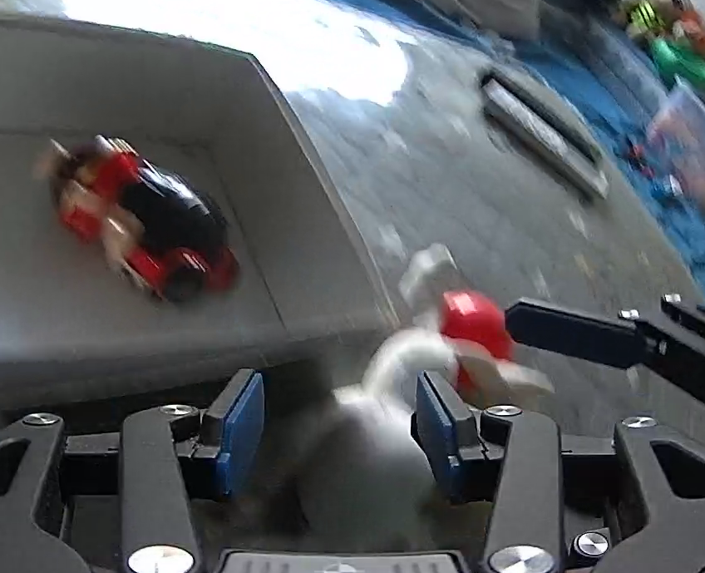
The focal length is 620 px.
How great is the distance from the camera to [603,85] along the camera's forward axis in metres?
2.037

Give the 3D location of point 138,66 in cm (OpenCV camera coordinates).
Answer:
(-11.1, -11.2, 29.1)

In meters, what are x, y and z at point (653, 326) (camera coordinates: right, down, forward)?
(0.110, 0.016, 0.208)

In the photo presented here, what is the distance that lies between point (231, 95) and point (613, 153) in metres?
1.525

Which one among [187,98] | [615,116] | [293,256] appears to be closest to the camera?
[293,256]

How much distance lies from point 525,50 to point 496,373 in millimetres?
1852

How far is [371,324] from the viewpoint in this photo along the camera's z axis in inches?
8.87

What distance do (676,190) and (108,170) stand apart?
1.740m

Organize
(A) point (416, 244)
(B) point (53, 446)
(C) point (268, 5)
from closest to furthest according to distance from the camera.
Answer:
(B) point (53, 446) → (A) point (416, 244) → (C) point (268, 5)

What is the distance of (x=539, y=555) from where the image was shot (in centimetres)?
6.6

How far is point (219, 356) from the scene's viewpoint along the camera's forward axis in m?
0.184

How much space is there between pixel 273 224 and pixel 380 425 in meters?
0.119

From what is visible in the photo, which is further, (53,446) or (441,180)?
(441,180)

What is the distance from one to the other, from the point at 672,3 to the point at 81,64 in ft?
7.702

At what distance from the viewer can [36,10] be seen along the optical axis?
1.172 ft

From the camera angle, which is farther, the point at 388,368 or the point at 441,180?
the point at 441,180

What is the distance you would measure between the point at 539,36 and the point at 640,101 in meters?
0.436

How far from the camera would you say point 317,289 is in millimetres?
272

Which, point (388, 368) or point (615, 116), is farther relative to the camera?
point (615, 116)

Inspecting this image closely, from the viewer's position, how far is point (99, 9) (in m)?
0.391

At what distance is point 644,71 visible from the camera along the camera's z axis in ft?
6.225

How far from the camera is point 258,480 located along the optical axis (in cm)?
24.2

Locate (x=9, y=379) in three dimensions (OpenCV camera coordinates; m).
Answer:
(-0.090, 0.026, 0.145)
